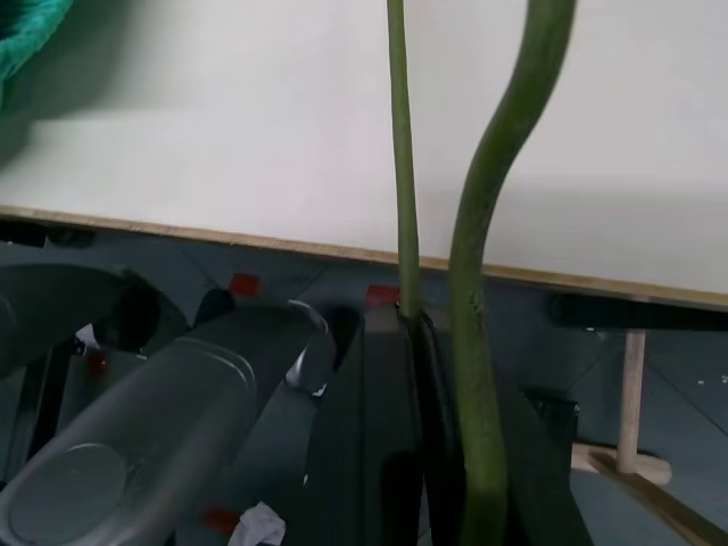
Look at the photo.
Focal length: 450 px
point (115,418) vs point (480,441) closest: point (480,441)
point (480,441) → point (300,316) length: 426 mm
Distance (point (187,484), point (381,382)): 242 mm
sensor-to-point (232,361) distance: 323 mm
